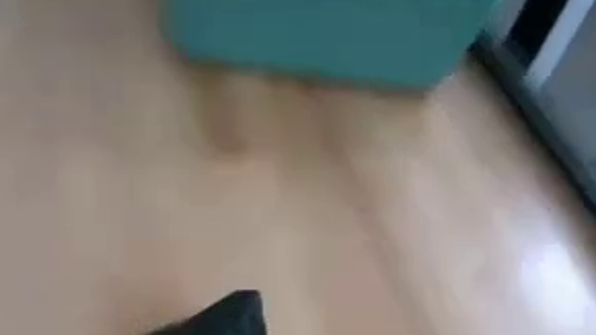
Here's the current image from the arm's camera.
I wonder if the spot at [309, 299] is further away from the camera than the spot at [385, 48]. No
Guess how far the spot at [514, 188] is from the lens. Approx. 37.7 centimeters
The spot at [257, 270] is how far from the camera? Approx. 29.2 centimeters
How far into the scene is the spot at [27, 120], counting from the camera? Approx. 32.8 centimeters
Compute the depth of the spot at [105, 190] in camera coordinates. Approx. 30.8 centimeters
